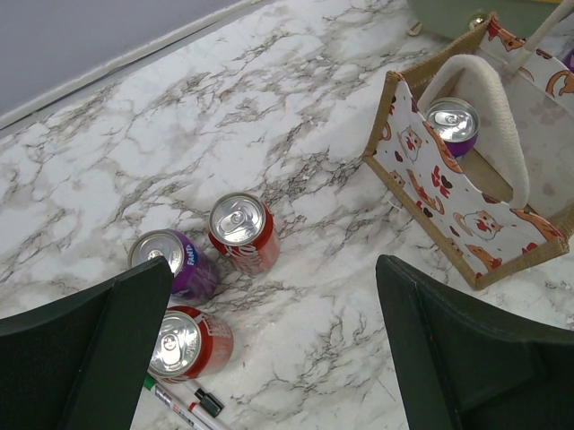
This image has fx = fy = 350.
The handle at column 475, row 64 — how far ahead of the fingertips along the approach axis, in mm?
The handle at column 475, row 64: 135 millimetres.

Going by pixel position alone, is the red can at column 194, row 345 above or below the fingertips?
In the image, the red can at column 194, row 345 is below the fingertips.

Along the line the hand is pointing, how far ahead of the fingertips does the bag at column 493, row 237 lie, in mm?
112 millimetres along the approach axis.

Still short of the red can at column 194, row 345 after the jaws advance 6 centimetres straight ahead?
No.

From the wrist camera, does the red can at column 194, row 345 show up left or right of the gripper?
Easy: left.

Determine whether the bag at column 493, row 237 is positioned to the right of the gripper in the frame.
Yes.

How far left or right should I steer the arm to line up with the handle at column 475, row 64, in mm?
127 millimetres right, roughly.

